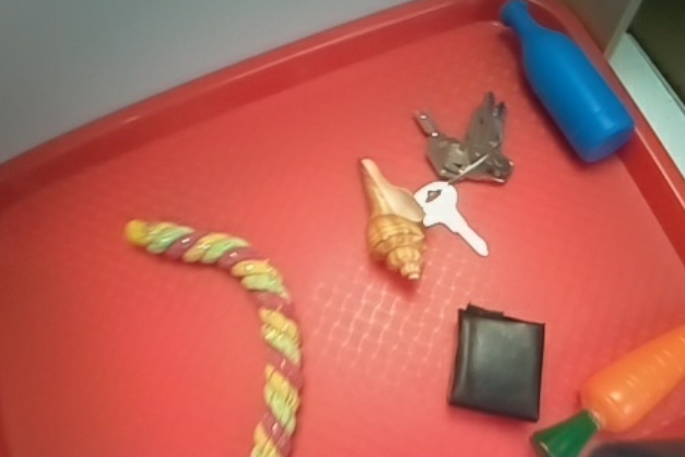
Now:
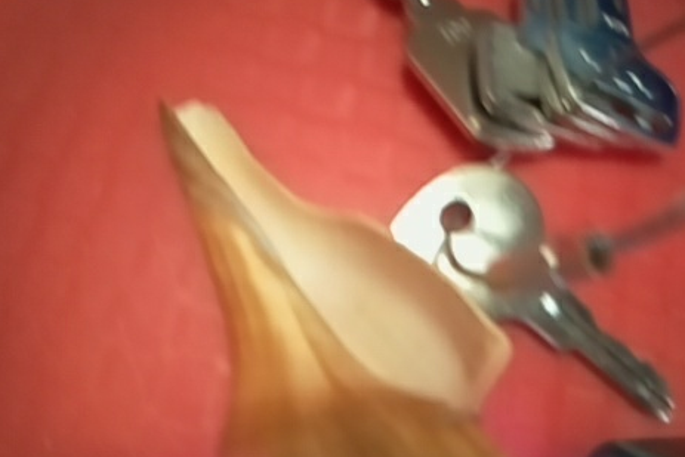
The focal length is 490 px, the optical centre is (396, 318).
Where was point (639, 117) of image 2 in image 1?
[495, 172]
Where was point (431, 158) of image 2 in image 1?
[429, 179]
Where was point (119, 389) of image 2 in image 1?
[337, 226]
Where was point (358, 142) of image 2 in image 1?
[409, 173]
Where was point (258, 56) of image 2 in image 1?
[385, 147]
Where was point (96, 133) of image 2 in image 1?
[339, 163]
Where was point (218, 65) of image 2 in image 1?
[373, 148]
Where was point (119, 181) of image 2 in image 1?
[344, 176]
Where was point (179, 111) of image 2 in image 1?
[363, 160]
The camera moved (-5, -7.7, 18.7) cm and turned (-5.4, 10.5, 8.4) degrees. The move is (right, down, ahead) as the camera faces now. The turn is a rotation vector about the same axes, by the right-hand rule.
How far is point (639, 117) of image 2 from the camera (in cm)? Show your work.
Match in image 1: (495, 172)
Lens distortion: too large to triangulate
Depth by eye ≈ 8.1 cm
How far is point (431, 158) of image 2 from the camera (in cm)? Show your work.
Match in image 1: (429, 179)
Lens distortion: small
With the camera's turn undone = (429, 179) rotated by (5.4, -10.5, -8.4) degrees = (314, 129)
Disparity in x = 314 − 431 = -117 px
Pixels from centre = 314 − 396 = -82 px
Depth = (focal length × move right − pixels from centre × move ahead) ÷ disparity = (490 × (-5) − (-82) × 18.7) ÷ (-117) = (-2450 − (-1533.4)) ÷ (-117) = -916.6 ÷ (-117) = 7.8 cm
